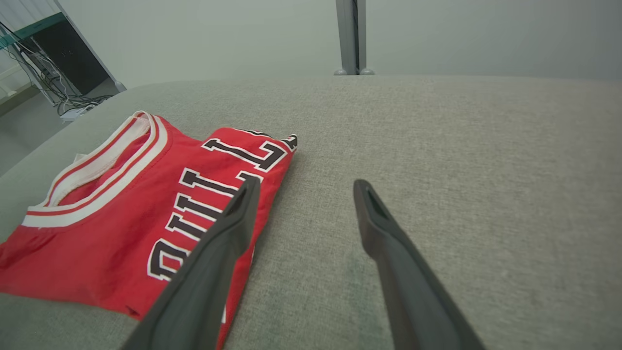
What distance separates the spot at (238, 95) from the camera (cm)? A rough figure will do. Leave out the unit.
36

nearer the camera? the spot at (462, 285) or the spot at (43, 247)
spot at (462, 285)

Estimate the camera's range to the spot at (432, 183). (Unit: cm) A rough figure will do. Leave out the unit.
18

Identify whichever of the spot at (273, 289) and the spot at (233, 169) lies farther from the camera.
spot at (233, 169)

